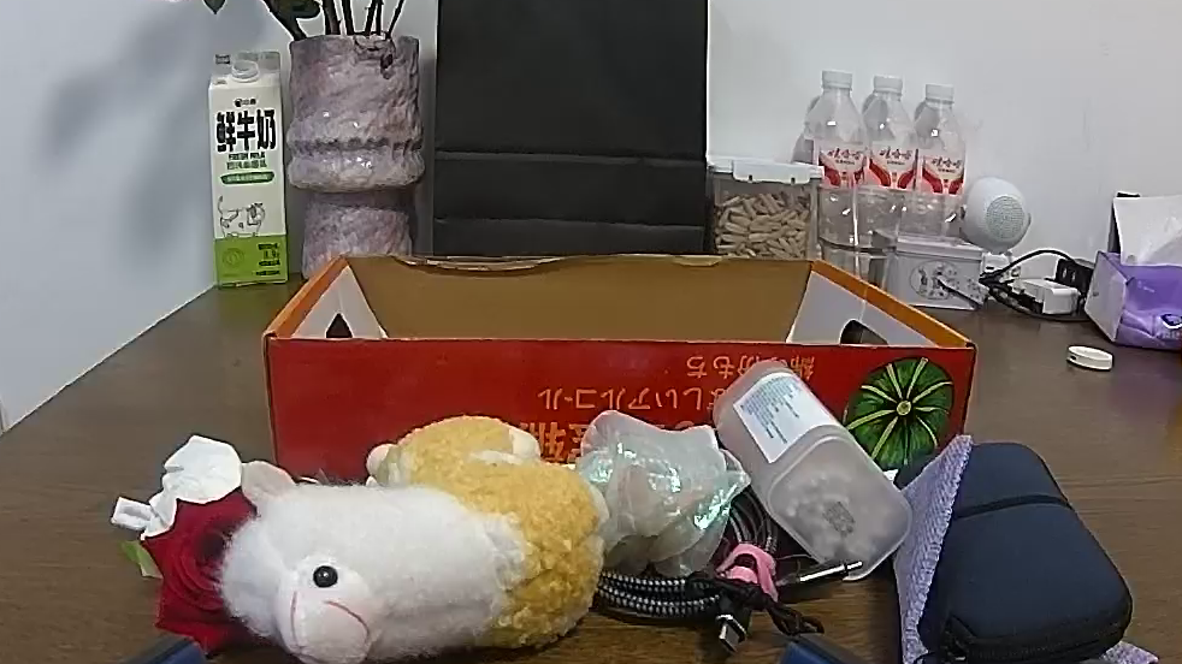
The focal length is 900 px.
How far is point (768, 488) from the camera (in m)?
0.31
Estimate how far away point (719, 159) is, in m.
0.86
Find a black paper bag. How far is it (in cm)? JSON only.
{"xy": [572, 58], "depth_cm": 77.7}
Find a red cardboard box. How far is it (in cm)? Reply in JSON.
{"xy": [384, 347], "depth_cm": 37.5}
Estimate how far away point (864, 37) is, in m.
0.85
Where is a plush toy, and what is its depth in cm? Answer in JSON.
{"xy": [472, 541], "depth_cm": 25.6}
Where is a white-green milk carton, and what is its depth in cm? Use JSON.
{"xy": [244, 90], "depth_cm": 80.8}
